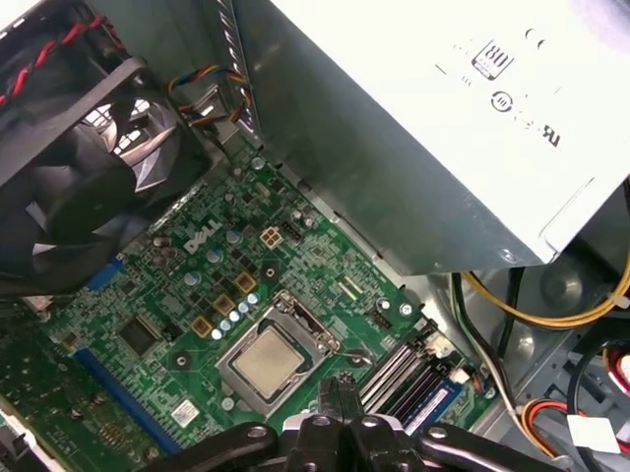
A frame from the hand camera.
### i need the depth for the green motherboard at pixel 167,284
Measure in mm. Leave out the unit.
241

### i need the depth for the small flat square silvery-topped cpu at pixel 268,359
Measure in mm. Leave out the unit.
233

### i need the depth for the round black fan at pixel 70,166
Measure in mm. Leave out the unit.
130

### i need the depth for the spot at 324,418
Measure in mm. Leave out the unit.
108

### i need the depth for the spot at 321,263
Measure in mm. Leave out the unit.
248

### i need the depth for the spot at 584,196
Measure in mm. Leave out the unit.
110

